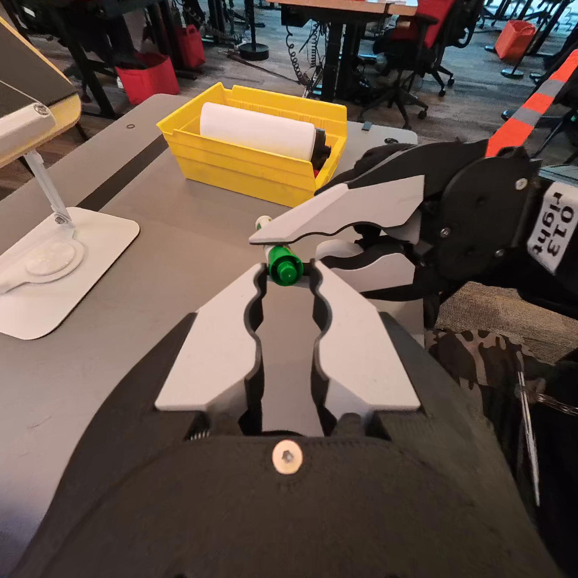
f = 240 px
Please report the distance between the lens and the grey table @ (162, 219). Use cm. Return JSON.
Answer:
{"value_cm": 43.4}
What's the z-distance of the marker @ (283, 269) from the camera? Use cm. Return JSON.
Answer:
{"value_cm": 12.7}
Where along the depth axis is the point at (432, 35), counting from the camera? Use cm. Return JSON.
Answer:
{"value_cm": 165.5}
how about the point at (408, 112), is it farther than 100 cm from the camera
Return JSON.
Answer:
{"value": true}
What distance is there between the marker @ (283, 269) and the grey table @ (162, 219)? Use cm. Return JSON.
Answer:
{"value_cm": 39.6}
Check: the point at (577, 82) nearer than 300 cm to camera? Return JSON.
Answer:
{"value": true}
